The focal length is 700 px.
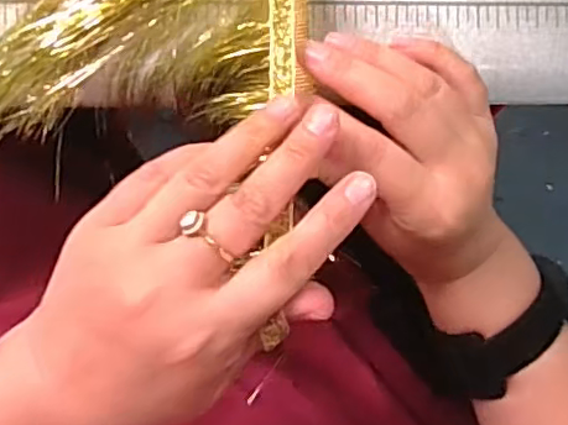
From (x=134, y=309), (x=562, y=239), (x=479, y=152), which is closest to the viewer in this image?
(x=134, y=309)

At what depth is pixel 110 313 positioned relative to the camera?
254 millimetres

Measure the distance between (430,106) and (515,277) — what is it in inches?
4.33

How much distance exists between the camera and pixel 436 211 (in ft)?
0.96

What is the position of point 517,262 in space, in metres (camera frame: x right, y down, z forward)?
(0.117, 0.024, 0.349)

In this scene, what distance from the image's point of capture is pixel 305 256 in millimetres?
254

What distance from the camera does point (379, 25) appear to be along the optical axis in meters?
0.33

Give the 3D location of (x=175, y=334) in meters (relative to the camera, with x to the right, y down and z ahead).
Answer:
(-0.036, 0.039, 0.245)

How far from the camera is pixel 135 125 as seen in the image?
0.44 m

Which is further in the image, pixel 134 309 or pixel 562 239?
pixel 562 239

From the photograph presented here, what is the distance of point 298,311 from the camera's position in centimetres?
25.9

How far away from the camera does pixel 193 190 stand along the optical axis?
10.18 inches

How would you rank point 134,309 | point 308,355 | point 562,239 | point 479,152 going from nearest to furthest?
point 134,309 < point 479,152 < point 308,355 < point 562,239

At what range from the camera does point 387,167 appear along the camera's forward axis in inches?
11.25

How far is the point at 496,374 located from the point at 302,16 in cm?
20.1

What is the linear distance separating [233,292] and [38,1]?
0.556 feet

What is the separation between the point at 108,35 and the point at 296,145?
116 millimetres

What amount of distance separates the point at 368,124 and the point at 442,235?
57 millimetres

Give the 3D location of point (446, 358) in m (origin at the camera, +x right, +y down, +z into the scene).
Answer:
(0.085, 0.075, 0.377)

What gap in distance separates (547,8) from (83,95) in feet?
0.75

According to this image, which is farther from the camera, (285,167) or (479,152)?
(479,152)

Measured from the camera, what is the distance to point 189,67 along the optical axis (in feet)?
1.07
